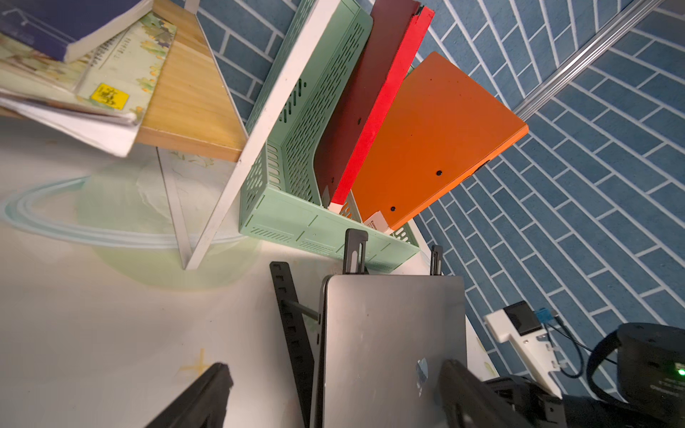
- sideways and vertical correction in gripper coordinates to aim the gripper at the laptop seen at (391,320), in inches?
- 2.3 in right; 4.0 in down
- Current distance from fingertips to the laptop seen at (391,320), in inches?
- 6.5 in
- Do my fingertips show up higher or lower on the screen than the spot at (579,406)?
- higher
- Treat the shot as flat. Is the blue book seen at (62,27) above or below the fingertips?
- above
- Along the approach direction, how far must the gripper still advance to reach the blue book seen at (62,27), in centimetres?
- 8.5 cm
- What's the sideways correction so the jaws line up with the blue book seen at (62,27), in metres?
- 0.132 m left
